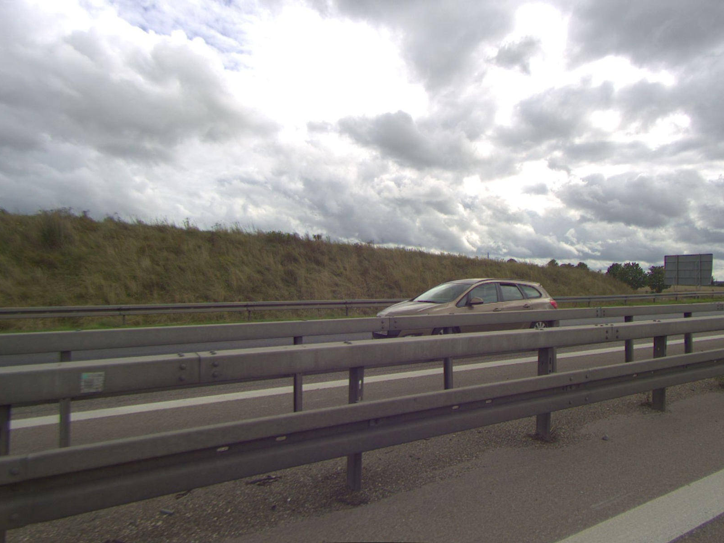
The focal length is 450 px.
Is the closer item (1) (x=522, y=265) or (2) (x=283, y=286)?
(2) (x=283, y=286)

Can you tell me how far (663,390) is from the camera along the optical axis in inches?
220

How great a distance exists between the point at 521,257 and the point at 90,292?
139 feet

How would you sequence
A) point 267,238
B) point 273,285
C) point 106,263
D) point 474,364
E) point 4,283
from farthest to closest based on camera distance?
point 267,238, point 273,285, point 106,263, point 4,283, point 474,364

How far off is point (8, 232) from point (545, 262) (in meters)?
46.7

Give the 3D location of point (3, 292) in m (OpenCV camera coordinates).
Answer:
(-15.57, 0.89, 19.98)

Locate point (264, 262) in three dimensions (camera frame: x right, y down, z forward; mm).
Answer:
(-6300, -587, 28983)

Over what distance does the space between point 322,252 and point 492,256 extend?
809 inches

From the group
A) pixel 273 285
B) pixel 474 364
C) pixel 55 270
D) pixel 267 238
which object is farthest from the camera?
pixel 267 238

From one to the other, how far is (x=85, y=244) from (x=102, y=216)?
3.48m

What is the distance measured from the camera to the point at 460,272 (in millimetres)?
38605

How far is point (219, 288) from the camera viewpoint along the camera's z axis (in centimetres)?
2490

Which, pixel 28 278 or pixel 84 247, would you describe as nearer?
pixel 28 278

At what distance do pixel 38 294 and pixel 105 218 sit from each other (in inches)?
312

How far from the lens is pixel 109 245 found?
2526cm

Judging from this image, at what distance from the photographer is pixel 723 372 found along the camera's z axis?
20.3ft

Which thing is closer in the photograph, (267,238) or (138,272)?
(138,272)

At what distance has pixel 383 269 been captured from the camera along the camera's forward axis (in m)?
33.8

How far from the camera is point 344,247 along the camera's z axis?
114ft

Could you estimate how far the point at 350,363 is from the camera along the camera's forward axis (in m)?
3.06

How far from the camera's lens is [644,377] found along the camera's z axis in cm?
441

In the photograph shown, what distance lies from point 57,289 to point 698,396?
79.2 ft

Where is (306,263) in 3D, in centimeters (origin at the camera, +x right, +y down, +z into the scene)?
(-378, -51, 3079)
